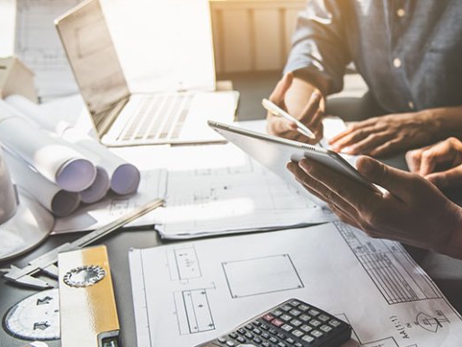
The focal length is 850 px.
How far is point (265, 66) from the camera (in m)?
2.33
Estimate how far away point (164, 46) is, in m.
1.88
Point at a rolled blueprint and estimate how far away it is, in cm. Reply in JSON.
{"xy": [25, 138], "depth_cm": 129.3}
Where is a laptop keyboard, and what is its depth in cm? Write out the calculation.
Location: (157, 118)
Endpoints: (118, 137), (191, 101)
Apparent size = √((191 − 118)² + (137 − 101)²) = 81 px
Actual size ≈ 16.5 cm
Depth = focal length × actual size ÷ apparent size = 850 × 16.5 ÷ 81 = 173.1 cm
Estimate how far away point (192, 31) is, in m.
1.90
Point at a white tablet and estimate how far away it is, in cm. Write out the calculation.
Location: (285, 153)
Endpoints: (209, 126), (377, 189)
Apparent size = √((377 − 209)² + (189 − 126)²) = 179 px
Actual size ≈ 22.8 cm
Depth = focal length × actual size ÷ apparent size = 850 × 22.8 ÷ 179 = 108.3 cm
